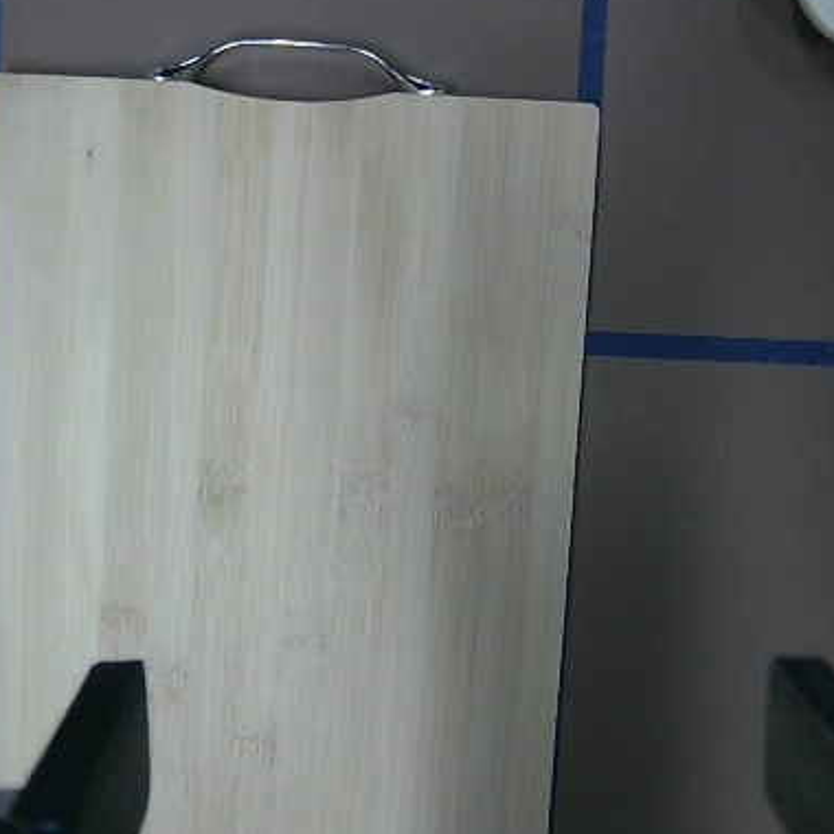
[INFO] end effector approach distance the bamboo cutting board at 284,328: 9.9 in
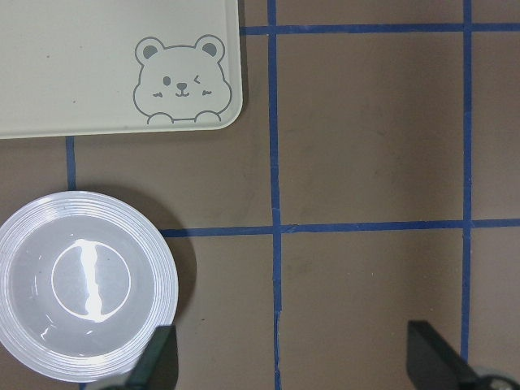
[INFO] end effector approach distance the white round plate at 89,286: 11.4 in
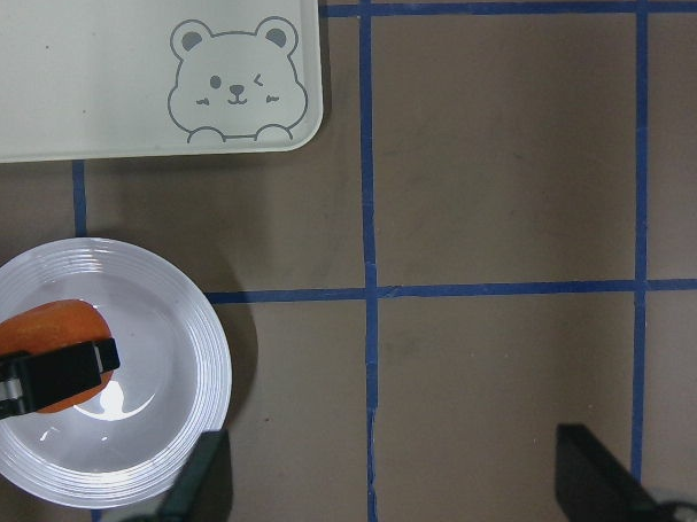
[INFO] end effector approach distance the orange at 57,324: 6.5 in
